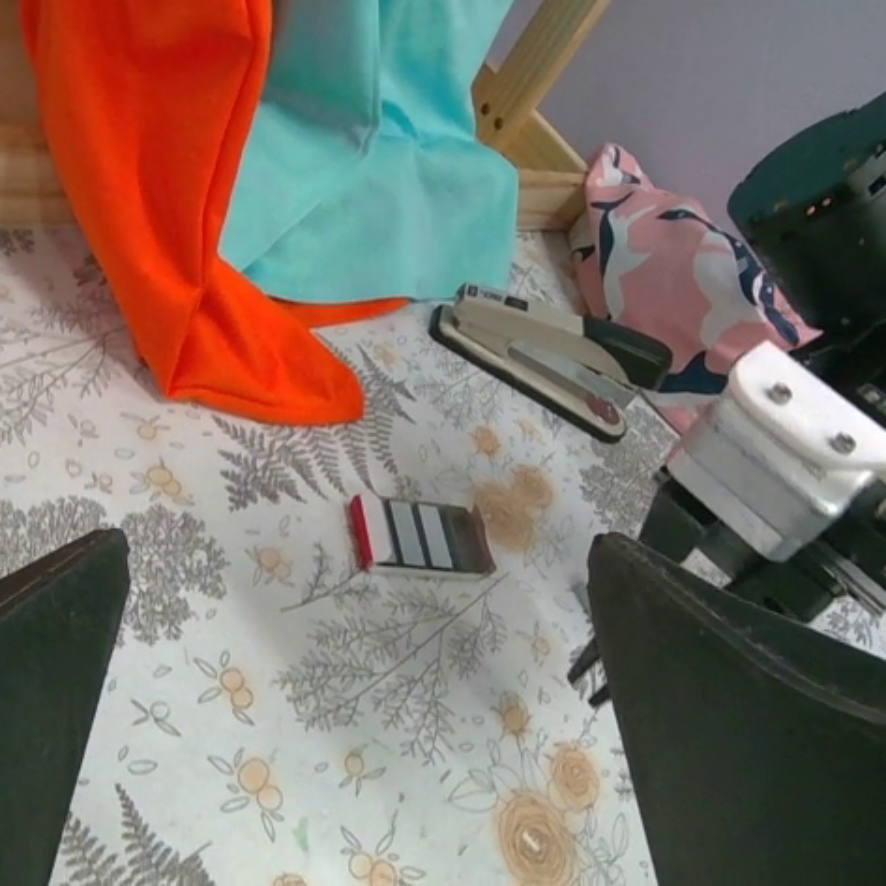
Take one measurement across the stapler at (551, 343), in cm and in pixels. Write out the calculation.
True size ≈ 14.1 cm
Opposite edges: (460, 289), (636, 394)
Apparent size = √((636 − 460)² + (394 − 289)²) = 205 px
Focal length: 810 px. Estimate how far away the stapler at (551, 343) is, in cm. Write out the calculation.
Depth = focal length × true size ÷ apparent size = 810 × 14.1 ÷ 205 = 55.7 cm
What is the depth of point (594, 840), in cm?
35.0
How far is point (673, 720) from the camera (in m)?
0.11
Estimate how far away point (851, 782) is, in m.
0.07
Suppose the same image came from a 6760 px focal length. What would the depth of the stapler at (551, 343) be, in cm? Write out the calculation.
Depth = focal length × true size ÷ apparent size = 6760 × 14.1 ÷ 205 = 465.0 cm
